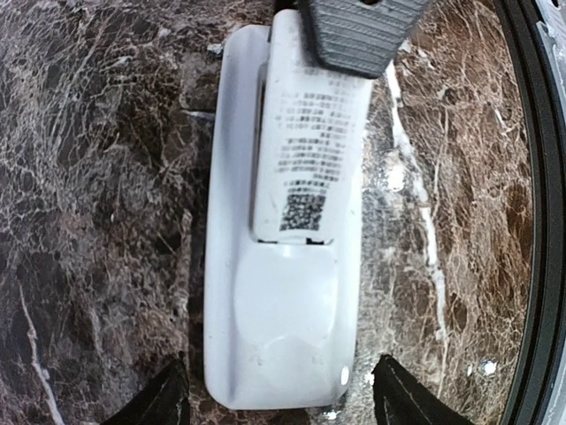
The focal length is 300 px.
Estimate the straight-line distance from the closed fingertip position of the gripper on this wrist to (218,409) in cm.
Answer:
3.0

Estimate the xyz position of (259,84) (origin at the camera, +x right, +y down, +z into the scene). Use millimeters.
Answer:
(-5, -40, 88)

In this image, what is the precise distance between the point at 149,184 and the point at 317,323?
7.3 centimetres

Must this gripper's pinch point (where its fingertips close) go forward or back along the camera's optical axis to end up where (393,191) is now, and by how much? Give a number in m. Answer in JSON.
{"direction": "forward", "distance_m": 0.021}

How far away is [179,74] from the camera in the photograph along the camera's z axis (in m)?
0.106

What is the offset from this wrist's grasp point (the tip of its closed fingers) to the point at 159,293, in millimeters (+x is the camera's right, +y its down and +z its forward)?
(-42, -27, 5)

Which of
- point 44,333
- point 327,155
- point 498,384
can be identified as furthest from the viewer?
point 498,384

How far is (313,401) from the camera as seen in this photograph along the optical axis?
0.272ft

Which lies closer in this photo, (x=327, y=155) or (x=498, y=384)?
(x=327, y=155)

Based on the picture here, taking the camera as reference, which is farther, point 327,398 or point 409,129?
point 409,129

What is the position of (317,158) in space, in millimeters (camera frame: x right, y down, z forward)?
(10, -13, 69)

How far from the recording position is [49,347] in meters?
0.088

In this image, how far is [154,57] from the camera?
0.105m

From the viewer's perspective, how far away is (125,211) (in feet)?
0.323

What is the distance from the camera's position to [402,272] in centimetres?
11.1

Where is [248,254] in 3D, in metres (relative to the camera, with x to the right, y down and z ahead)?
(-0.008, 0.011, 0.083)

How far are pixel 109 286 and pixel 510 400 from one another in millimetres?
213

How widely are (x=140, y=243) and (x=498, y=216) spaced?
158mm

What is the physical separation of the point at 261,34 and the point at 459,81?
0.106m

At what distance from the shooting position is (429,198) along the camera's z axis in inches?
4.56

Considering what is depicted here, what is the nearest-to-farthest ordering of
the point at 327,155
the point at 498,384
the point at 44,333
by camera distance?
1. the point at 327,155
2. the point at 44,333
3. the point at 498,384

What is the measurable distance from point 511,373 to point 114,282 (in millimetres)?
199

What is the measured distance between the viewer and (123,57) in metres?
0.103

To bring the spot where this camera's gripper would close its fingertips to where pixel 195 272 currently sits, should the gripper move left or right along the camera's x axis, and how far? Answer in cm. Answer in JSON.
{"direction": "left", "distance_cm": 3.0}

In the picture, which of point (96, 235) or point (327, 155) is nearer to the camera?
point (327, 155)

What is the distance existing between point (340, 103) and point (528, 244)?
144 mm

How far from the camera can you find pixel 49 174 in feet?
0.310
